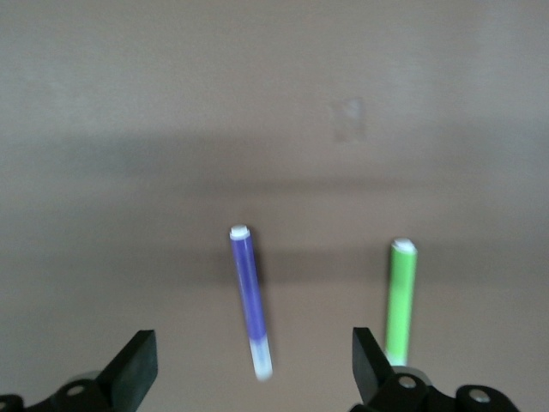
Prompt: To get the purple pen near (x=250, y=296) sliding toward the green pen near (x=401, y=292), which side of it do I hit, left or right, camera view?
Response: left

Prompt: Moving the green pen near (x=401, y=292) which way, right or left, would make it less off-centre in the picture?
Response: left

